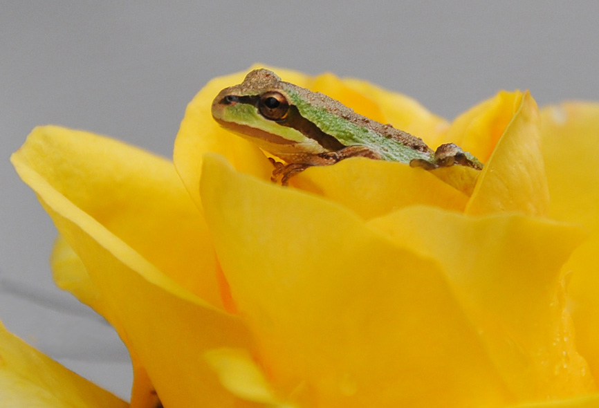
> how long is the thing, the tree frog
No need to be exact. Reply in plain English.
close to 3cm
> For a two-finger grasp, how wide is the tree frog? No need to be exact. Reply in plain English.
Around 1cm across.
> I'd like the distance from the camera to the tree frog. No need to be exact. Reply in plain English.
Somewhere near 11cm.
